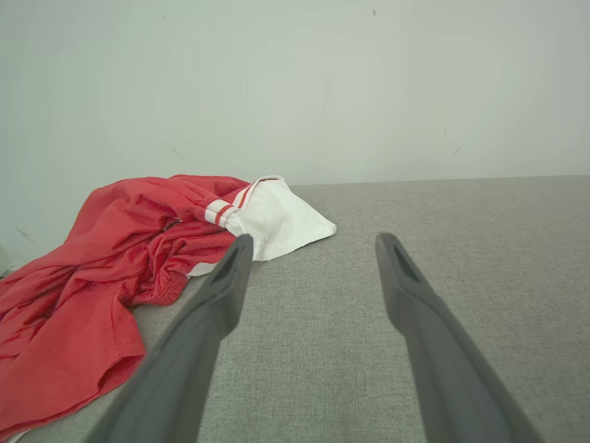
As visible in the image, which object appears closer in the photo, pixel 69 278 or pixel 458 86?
pixel 69 278

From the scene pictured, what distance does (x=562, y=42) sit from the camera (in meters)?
0.50

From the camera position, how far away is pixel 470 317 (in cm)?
21.7

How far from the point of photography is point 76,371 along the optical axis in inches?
8.23

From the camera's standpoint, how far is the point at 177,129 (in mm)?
624

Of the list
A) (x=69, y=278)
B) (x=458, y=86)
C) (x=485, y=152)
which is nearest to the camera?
(x=69, y=278)

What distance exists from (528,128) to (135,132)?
0.81 m

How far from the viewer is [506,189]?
40.2cm

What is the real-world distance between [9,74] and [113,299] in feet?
2.15

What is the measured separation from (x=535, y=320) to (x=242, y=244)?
0.24 metres

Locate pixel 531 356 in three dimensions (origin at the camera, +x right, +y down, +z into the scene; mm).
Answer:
(163, 93, 187)

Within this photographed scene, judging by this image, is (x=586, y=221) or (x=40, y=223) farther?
(x=40, y=223)

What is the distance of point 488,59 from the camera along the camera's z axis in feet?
1.72

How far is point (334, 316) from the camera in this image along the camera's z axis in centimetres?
23.3

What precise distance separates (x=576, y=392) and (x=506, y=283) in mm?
93

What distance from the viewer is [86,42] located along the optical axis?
0.56 m

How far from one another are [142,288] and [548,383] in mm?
319

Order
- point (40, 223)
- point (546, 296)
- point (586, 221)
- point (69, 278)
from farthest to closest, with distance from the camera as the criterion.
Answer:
point (40, 223), point (586, 221), point (69, 278), point (546, 296)

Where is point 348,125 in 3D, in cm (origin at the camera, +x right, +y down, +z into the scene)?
(10.8, -19.2, 59.8)

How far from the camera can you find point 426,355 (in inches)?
2.67

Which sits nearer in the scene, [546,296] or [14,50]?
[546,296]

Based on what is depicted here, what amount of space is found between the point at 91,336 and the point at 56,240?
70.6 cm

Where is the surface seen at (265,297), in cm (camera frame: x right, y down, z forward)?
(-2.6, 6.7, 25.8)
